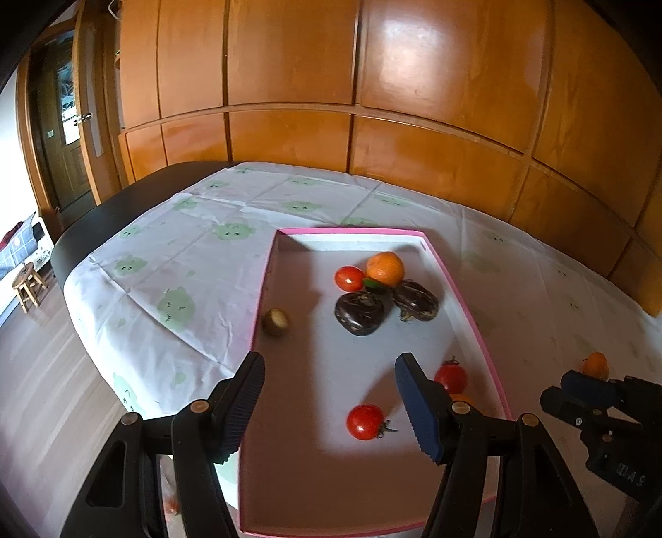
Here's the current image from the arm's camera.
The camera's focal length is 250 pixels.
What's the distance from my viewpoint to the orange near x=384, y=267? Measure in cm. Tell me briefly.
The depth of the orange near x=384, y=267 is 24.3cm.
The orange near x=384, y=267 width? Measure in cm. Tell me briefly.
The orange near x=384, y=267 is approximately 3.9cm in width.
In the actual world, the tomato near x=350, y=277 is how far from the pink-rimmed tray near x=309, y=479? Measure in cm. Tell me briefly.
Going straight from the tomato near x=350, y=277 to the pink-rimmed tray near x=309, y=479 covers 18.2cm.
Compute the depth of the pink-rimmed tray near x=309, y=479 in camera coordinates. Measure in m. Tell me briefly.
In this image, the depth of the pink-rimmed tray near x=309, y=479 is roughly 0.132m.
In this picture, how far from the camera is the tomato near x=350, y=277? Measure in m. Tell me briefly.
The distance from the camera to the tomato near x=350, y=277 is 0.249m.
